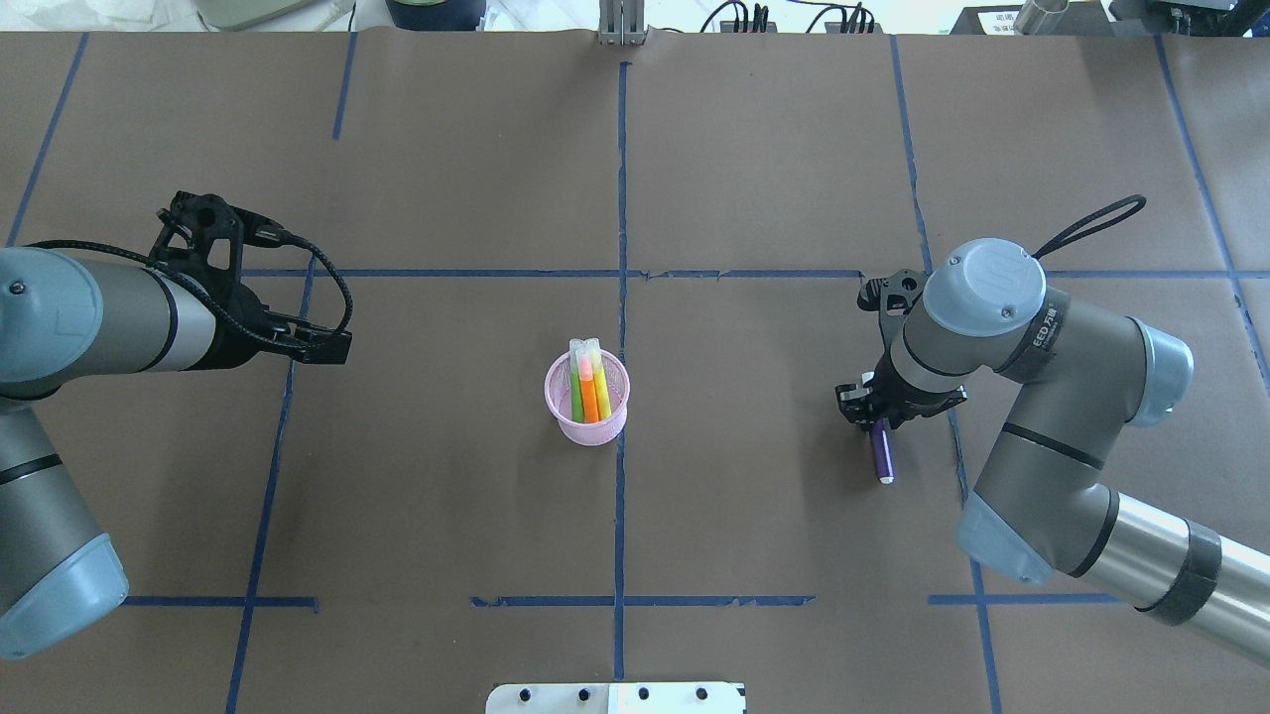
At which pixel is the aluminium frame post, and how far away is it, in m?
(619, 22), 0.994 m
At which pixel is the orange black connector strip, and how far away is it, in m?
(747, 25), 1.122 m
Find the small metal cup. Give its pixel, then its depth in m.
(1036, 17), 1.074 m
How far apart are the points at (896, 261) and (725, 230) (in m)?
0.226
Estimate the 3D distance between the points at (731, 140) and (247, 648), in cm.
85.5
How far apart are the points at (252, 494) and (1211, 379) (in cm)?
115.7
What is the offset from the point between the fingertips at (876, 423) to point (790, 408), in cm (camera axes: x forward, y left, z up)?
1.4, 10.0, 1.8
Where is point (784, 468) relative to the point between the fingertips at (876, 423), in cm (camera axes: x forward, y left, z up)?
-1.4, 11.3, -5.1
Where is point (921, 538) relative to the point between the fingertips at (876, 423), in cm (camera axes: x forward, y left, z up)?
-3.7, -3.8, -12.7
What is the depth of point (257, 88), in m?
0.996
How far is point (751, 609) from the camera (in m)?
0.756
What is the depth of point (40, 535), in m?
0.431
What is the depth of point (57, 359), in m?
0.403
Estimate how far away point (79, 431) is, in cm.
82.0
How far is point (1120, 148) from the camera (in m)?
0.979
